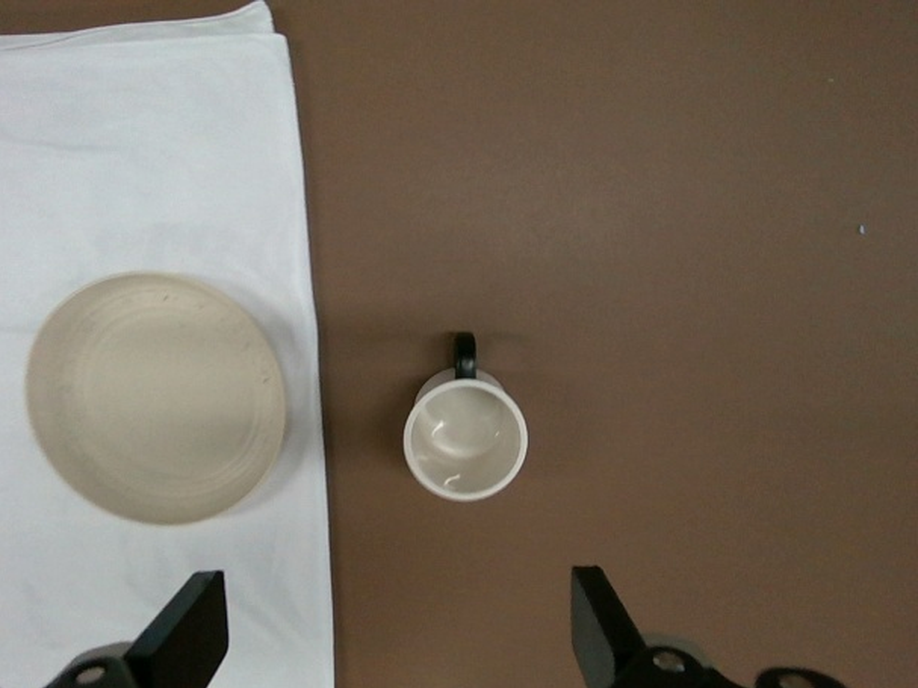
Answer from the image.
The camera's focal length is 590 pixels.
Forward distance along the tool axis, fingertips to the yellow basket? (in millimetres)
yellow basket not visible
